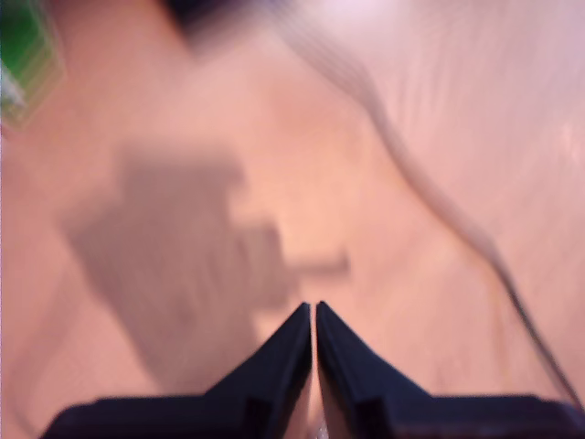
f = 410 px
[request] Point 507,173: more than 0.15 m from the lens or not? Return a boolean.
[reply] true
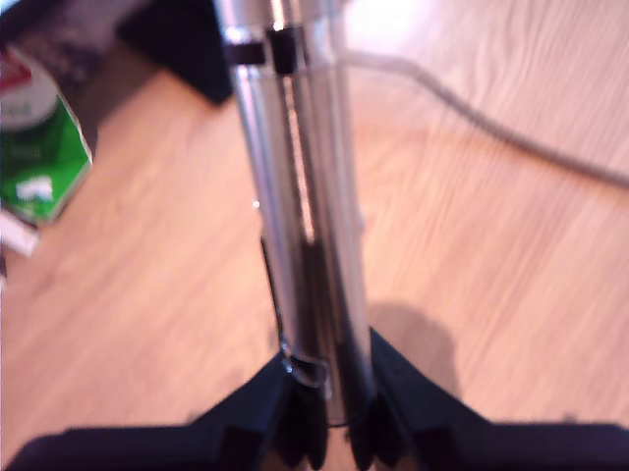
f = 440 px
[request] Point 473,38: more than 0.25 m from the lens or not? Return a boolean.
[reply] true
